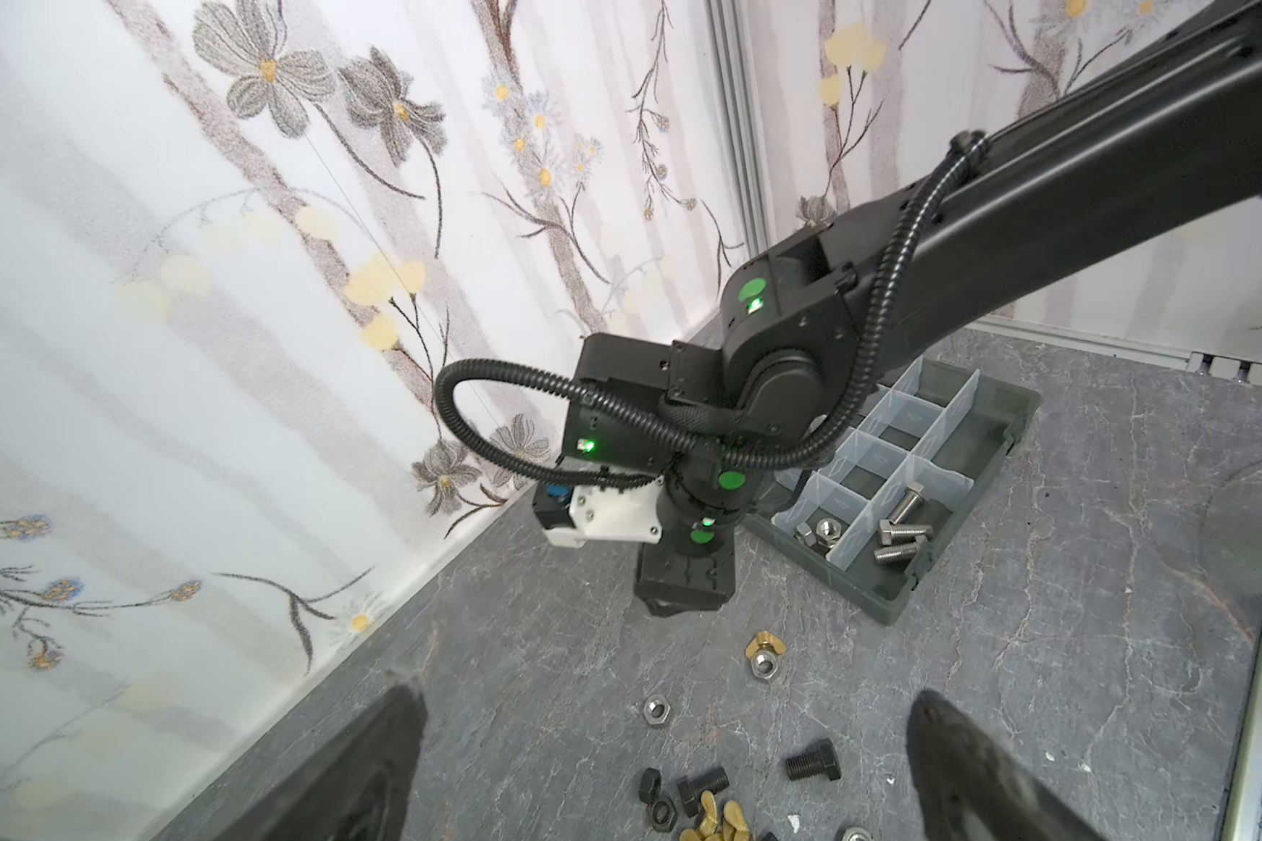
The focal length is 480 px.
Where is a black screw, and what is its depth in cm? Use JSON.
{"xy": [818, 762], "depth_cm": 38.1}
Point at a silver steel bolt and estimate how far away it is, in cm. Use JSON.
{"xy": [911, 502], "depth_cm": 50.4}
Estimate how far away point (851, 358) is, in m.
0.201
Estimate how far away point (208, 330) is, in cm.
45.2
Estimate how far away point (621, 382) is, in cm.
23.4
